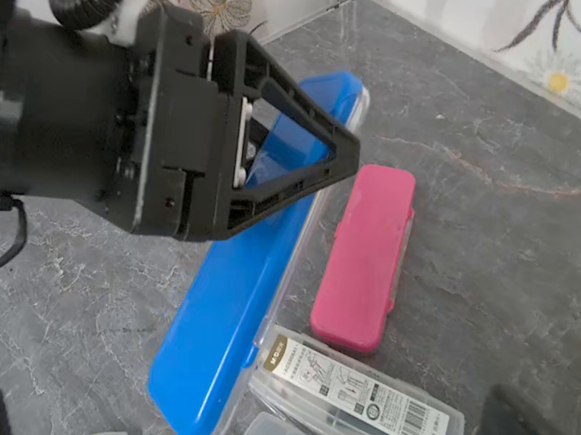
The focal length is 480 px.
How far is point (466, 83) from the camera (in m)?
0.536
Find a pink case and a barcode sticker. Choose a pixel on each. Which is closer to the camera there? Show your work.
Pink case: at (354, 304), depth ≈ 36.0 cm
Barcode sticker: at (392, 411), depth ≈ 28.5 cm
Depths: 28.5 < 36.0
Closer: barcode sticker
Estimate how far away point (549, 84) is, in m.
0.506
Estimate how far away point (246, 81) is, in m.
0.173
